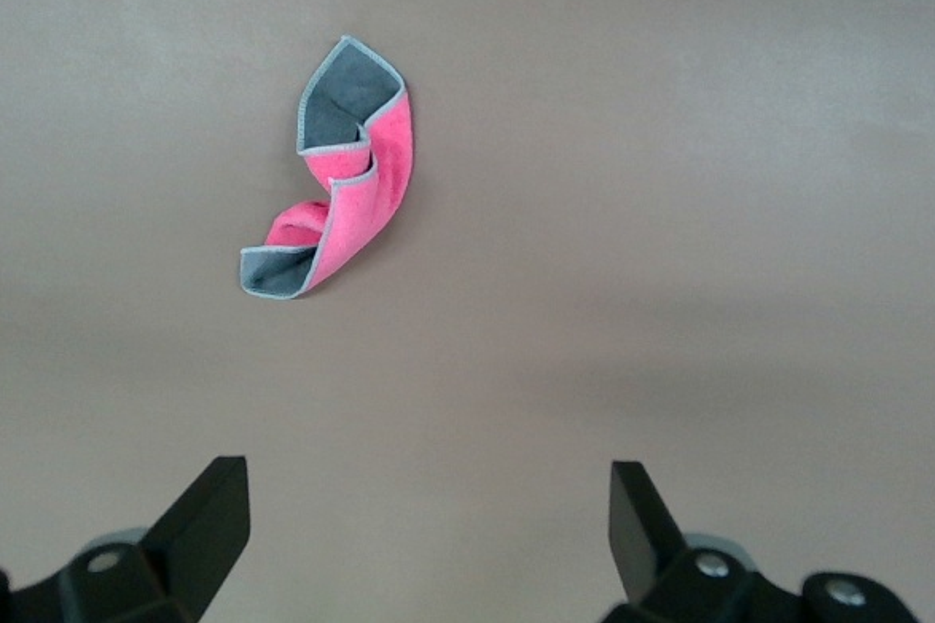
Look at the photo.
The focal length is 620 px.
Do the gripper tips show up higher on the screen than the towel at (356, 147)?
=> no
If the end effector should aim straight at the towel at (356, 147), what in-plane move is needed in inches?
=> 3.1 left / 4.0 up
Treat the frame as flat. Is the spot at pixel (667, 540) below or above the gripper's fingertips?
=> below
